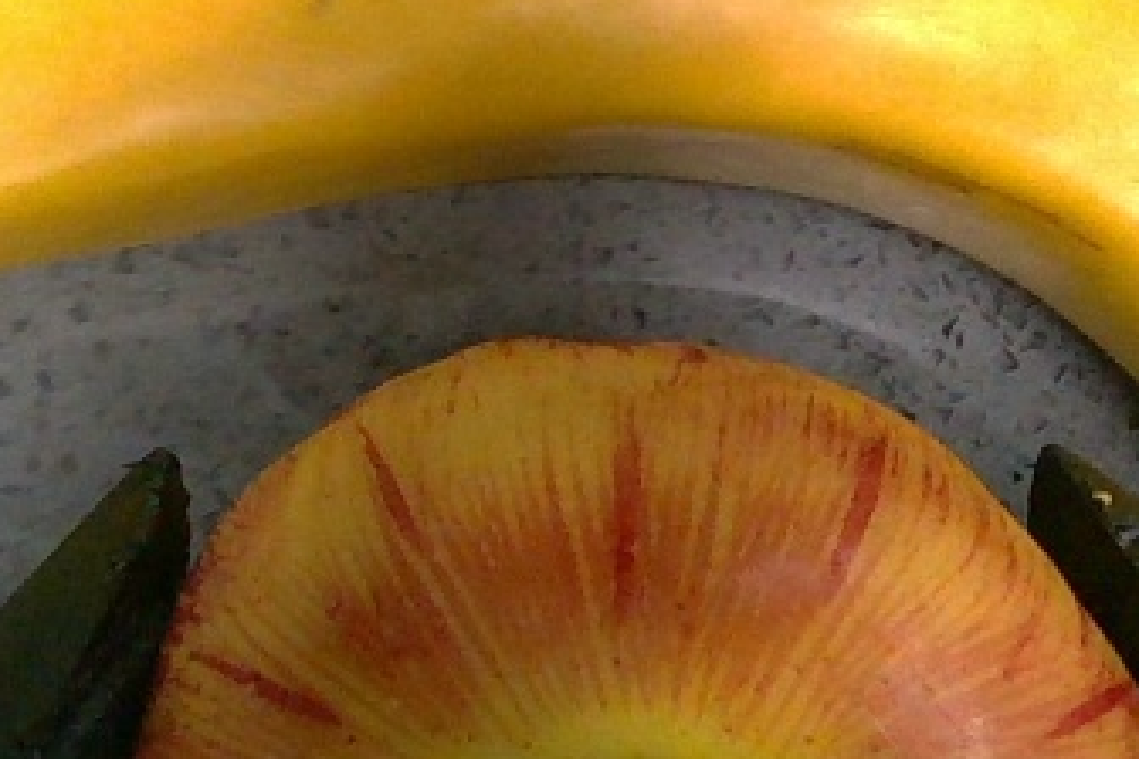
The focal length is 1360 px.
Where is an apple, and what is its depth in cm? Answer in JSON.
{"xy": [608, 662], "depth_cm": 6.9}
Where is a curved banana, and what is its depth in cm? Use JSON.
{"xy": [930, 22], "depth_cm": 11.4}
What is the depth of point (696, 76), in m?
0.116
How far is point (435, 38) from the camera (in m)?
0.117
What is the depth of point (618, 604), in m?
0.070
